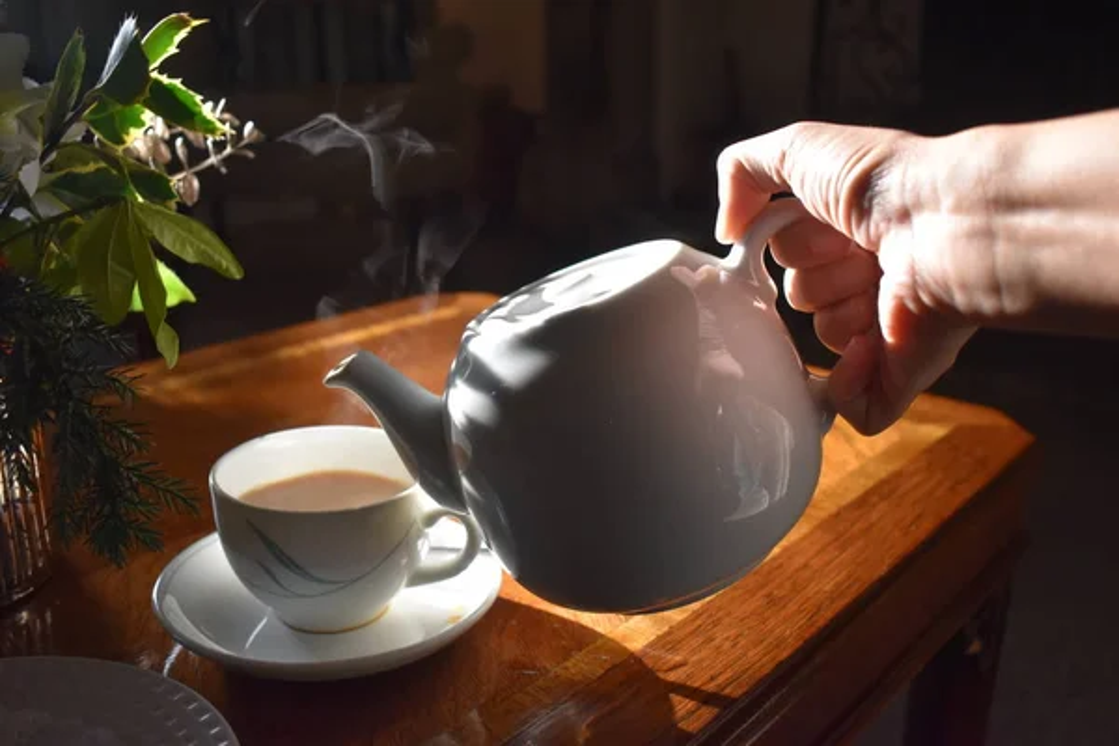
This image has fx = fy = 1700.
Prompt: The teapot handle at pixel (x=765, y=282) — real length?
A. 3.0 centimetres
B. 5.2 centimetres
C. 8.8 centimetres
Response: C

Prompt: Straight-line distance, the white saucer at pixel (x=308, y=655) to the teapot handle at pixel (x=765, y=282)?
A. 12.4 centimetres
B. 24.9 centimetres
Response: B

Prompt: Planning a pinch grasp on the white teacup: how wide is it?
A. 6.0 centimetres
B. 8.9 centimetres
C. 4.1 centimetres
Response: B

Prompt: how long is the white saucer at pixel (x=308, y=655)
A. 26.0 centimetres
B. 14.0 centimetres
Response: B

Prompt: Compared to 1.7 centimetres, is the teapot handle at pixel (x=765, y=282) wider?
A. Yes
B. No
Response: A

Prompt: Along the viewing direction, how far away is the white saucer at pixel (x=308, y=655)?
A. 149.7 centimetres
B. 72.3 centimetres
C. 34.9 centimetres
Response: B

